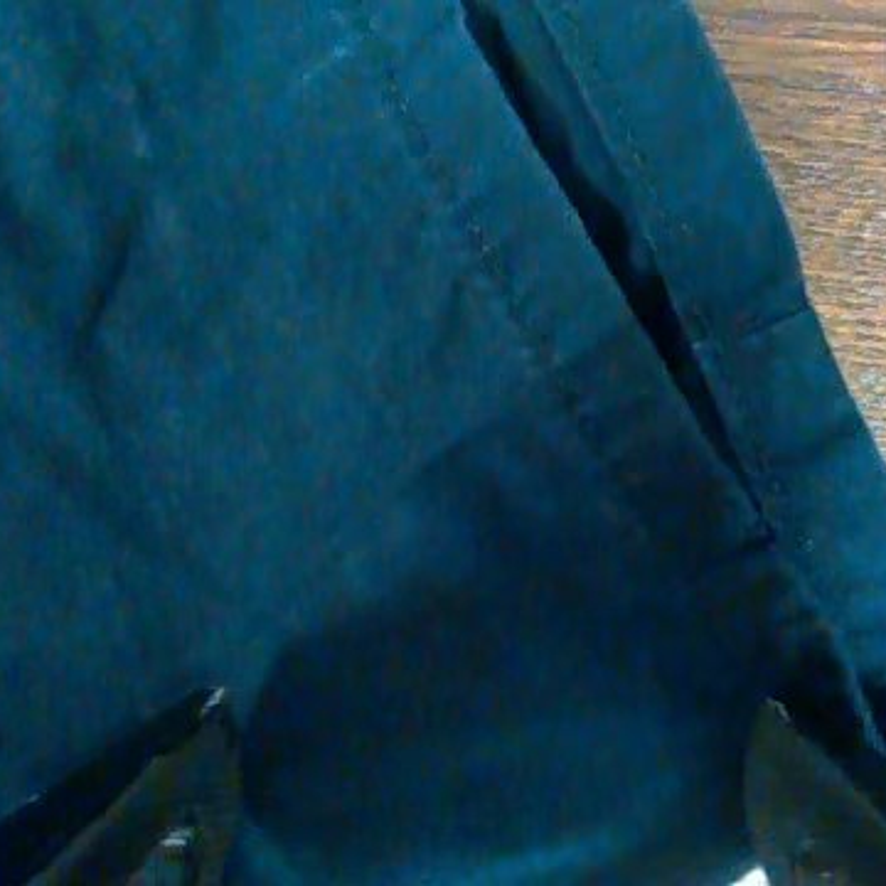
how much the gripper must go left-right, up-down and front-back for touching the cloth near (279, 380)?

29 mm left, 33 mm up and 30 mm forward in the hand's frame.

